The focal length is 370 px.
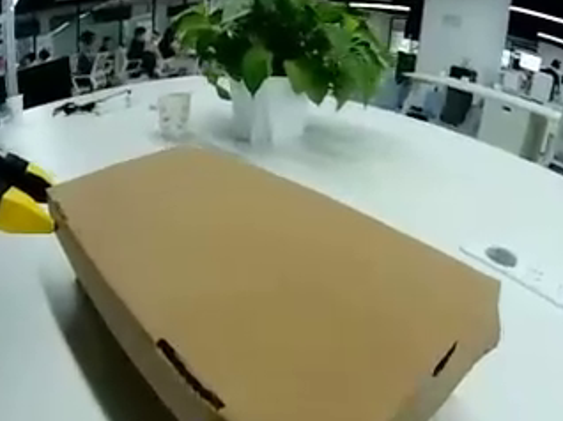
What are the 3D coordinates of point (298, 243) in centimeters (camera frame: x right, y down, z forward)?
(0.8, 1.6, 18.3)

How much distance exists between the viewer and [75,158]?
61.1 centimetres

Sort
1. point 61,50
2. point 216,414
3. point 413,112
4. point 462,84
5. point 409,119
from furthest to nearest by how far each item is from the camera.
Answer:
1. point 61,50
2. point 413,112
3. point 462,84
4. point 409,119
5. point 216,414

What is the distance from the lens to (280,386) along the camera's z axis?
10.7 cm

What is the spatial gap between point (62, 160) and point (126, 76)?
5.38m

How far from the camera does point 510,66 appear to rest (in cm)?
485.6

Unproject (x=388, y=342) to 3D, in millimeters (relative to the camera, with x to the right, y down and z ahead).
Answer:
(39, 47, 125)

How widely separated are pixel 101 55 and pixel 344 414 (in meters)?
6.41

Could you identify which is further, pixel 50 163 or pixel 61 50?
pixel 61 50

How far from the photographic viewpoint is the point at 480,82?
15.401 feet

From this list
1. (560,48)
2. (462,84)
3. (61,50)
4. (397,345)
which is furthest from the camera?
(61,50)

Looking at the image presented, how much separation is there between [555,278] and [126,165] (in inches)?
17.68

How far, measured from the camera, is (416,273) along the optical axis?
16.4 centimetres

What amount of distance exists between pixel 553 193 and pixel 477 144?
0.966 feet

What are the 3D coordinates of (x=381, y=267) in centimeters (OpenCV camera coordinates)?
(4.6, 2.6, 16.7)

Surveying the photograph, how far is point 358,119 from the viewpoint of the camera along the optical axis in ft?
3.06

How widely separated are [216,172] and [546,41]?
7.06 meters

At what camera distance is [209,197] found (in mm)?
230

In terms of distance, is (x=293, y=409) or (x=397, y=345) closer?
(x=293, y=409)

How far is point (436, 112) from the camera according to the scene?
4.33m

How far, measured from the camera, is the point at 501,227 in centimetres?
43.9

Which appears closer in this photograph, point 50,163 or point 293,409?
point 293,409

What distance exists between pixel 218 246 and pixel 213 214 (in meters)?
0.04
